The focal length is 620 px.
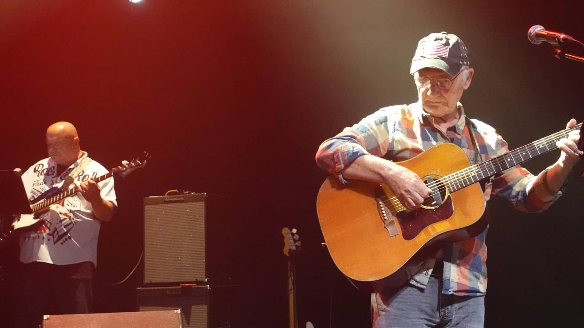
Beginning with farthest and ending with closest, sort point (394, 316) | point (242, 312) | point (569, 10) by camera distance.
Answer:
point (242, 312), point (569, 10), point (394, 316)

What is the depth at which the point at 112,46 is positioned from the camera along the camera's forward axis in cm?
584

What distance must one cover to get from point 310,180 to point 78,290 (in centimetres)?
214

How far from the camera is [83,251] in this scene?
4.52 meters

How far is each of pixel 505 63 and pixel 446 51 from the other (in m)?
2.13

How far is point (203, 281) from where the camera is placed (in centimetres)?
465

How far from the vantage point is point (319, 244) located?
5456 mm

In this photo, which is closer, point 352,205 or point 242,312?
point 352,205

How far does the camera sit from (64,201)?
15.5 ft

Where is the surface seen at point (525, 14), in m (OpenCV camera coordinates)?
(1.66, -1.07, 4.40)

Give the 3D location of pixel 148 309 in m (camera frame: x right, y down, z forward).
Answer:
(-1.09, 1.10, 4.70)

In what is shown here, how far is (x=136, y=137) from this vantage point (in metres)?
5.95

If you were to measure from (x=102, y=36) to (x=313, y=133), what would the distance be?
2.21 m

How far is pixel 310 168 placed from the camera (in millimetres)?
5500

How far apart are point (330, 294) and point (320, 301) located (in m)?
0.13

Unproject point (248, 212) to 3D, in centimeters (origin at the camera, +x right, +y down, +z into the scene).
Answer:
(-40, 45, 568)

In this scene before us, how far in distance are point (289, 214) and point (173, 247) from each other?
1.27 m

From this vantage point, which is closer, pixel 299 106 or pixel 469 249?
pixel 469 249

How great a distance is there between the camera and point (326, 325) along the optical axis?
5.32 metres

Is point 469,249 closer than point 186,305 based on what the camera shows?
Yes

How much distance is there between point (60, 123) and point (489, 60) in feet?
11.0

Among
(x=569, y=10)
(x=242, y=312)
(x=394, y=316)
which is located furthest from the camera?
(x=242, y=312)

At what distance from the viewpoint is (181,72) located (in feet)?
19.0
